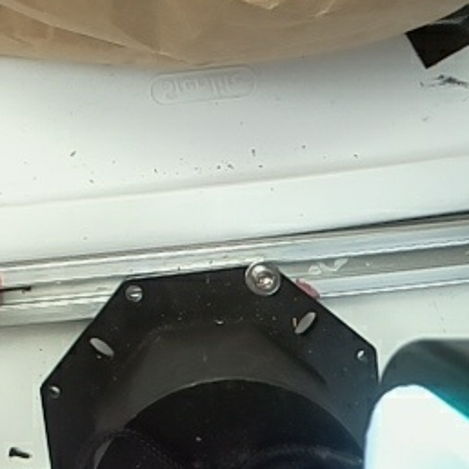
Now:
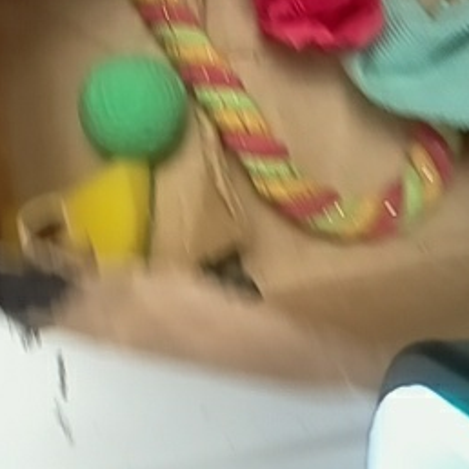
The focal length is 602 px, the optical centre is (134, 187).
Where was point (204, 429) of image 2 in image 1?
[71, 160]
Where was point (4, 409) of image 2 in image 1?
out of view
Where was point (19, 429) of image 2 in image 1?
out of view
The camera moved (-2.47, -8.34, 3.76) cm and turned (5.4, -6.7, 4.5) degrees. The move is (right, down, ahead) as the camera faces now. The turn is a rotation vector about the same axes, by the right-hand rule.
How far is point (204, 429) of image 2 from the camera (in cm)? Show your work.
Same point in image 1: (71, 160)
Lens distortion: small
With the camera's turn undone = (71, 160) rotated by (-5.4, 6.7, -4.5) degrees = (142, 219)
Shift in y = 219 − 429 = -210 px
Pixels from centre = 219 − 187 = 32 px
Depth = (focal length × move down − pixels from centre × move ahead) ÷ shift = (602 × (-8.34) − 32 × 3.76) ÷ (-210) = (-5020.68 − 120.32) ÷ (-210) = -5141 ÷ (-210) = 24.5 cm
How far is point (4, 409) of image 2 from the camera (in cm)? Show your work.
Same point in image 1: out of view, so can't triangulate
Depth by eye ≈ 25.4 cm
